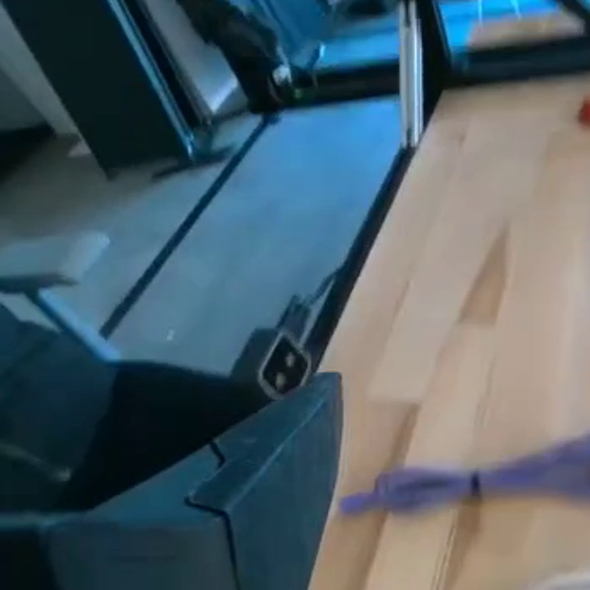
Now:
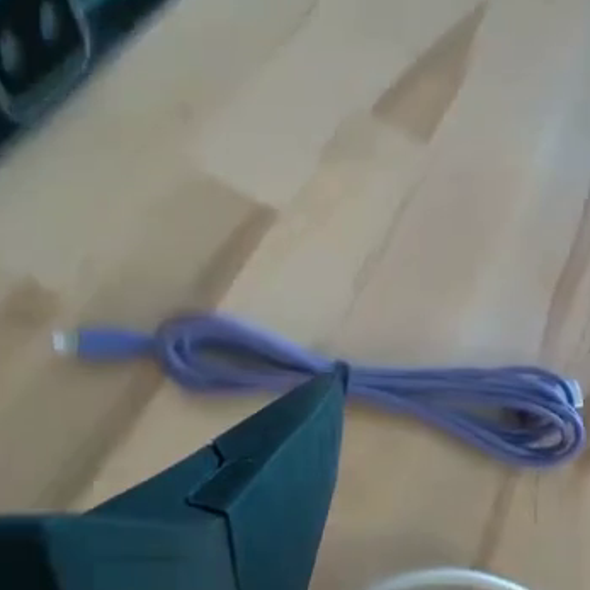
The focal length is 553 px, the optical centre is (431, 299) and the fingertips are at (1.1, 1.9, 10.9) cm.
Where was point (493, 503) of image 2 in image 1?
out of view
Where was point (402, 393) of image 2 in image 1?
[519, 474]
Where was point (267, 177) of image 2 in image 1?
[410, 386]
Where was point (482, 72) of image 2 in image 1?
[517, 264]
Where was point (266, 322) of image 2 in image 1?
[430, 463]
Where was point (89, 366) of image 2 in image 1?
[349, 517]
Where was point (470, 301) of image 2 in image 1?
[549, 406]
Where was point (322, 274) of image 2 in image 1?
[454, 425]
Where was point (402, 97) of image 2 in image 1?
[472, 306]
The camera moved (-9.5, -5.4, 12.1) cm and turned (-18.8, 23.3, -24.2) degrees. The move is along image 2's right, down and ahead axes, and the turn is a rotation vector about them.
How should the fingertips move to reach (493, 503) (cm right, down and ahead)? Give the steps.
Match in image 1: out of view, so can't triangulate
Estimated depth ≈ 20.8 cm
Right of the camera = (x − centre x) × depth ÷ focal length = (493 − 431) × 20.8 ÷ 553 = 2.3 cm
Down from the camera = (y − centre y) × depth ÷ focal length = (503 − 299) × 20.8 ÷ 553 = 7.7 cm
From the fingertips = (right, down, depth) − fingertips = (2.3, 7.7, 20.8) − (1.1, 1.9, 10.9) = (1.2, 5.8, 9.9) cm
Between the fingers? no
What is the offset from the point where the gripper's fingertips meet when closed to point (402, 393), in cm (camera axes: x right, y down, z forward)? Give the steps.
Match in image 1: (519, 474)
Lens distortion: small
Corrected for the turn = (519, 474) rotated by (18.8, -23.3, 24.2) degrees = (255, 265)
Parallax in x = 255 − 402 = -147 px
Pixels from centre = 255 − 431 = -176 px
Depth = (focal length × move right − pixels from centre × move ahead) ÷ parallax = (553 × (-9.5) − (-176) × 12.1) ÷ (-147) = (-5253.5 − (-2129.6)) ÷ (-147) = -3123.9 ÷ (-147) = 21.3 cm
Right of the camera = (x − centre x) × depth ÷ focal length = (402 − 431) × 21.3 ÷ 553 = -1.1 cm
Down from the camera = (y − centre y) × depth ÷ focal length = (393 − 299) × 21.3 ÷ 553 = 3.6 cm
From the fingertips = (right, down, depth) − fingertips = (-1.1, 3.6, 21.3) − (1.1, 1.9, 10.9) = (-2.2, 1.7, 10.4) cm
Between the fingers? no
